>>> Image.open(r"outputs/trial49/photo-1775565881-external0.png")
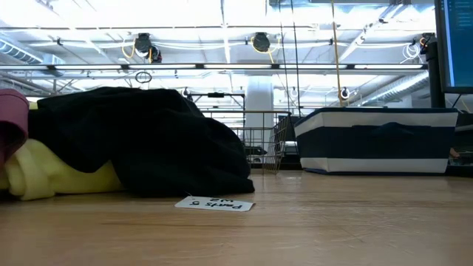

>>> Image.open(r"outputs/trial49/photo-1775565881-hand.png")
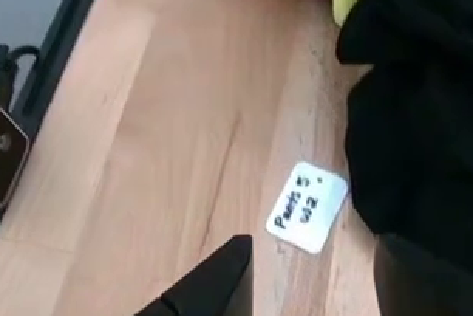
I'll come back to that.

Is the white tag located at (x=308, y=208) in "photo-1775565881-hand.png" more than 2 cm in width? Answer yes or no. yes
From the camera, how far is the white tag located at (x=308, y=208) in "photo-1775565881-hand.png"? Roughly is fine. ~29 cm
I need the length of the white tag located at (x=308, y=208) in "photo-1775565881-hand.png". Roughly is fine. ~5 cm
